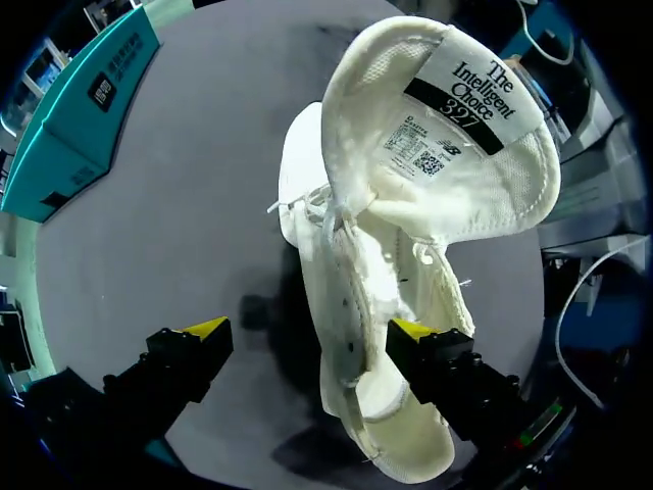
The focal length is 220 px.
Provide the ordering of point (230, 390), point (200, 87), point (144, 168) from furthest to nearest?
point (200, 87), point (144, 168), point (230, 390)

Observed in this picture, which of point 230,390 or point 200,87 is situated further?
point 200,87

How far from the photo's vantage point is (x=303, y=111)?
0.675 feet

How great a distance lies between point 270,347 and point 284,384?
0.130ft

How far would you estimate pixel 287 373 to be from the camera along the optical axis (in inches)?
6.68

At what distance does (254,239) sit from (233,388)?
0.481ft

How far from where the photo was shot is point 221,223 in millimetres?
183

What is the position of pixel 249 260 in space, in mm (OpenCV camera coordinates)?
(-60, 14, 181)

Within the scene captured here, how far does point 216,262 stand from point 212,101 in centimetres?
19.8

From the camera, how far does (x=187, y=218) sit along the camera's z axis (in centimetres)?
18.0

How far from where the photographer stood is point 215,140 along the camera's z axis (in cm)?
19.4

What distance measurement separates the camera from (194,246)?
0.178 metres

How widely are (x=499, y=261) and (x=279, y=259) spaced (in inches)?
10.45

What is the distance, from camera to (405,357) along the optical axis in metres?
0.080

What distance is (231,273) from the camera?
0.584ft

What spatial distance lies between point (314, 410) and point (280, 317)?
0.104 metres

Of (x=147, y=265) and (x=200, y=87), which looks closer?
(x=147, y=265)

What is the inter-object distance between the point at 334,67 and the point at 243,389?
39.4 cm

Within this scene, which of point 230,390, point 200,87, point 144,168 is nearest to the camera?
point 230,390

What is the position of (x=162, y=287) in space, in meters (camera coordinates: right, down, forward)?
(-0.153, 0.042, 0.169)

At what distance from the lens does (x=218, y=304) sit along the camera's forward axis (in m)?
0.173

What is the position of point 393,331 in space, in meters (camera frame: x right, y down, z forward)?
(0.036, 0.042, 0.095)
